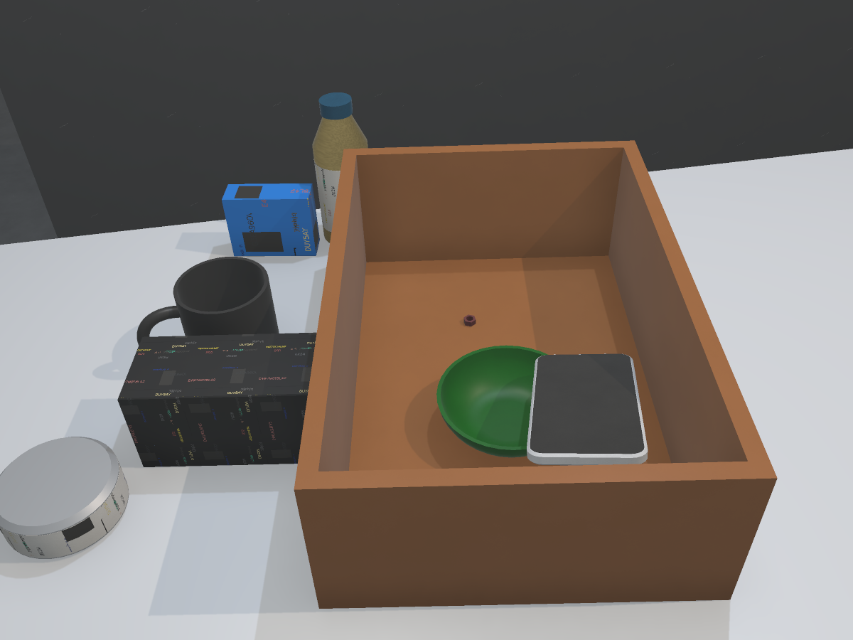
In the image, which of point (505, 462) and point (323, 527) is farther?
point (505, 462)

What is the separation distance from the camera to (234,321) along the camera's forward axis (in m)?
0.637

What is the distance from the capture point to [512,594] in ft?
1.673

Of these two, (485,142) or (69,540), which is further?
(485,142)

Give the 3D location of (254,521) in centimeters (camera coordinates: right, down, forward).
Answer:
(-12.1, 14.1, 57.2)

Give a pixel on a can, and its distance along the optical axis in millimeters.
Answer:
(61, 497), 549 millimeters

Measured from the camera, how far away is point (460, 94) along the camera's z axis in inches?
45.94

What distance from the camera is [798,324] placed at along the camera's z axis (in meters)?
0.715

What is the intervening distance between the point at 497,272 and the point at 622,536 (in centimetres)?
35.5

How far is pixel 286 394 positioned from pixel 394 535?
0.142 meters

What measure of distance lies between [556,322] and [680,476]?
293mm

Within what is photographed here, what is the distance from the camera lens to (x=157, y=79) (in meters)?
1.081

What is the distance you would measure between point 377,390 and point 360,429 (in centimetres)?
4.4

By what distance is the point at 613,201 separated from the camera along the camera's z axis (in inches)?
29.76

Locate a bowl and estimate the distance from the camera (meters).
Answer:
(490, 398), 0.647 meters

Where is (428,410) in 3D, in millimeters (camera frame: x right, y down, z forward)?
(1, 71, 644)

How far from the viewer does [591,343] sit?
0.699 metres

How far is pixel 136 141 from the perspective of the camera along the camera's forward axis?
1.131 meters

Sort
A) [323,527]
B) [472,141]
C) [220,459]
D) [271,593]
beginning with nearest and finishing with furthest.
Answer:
[323,527] → [271,593] → [220,459] → [472,141]
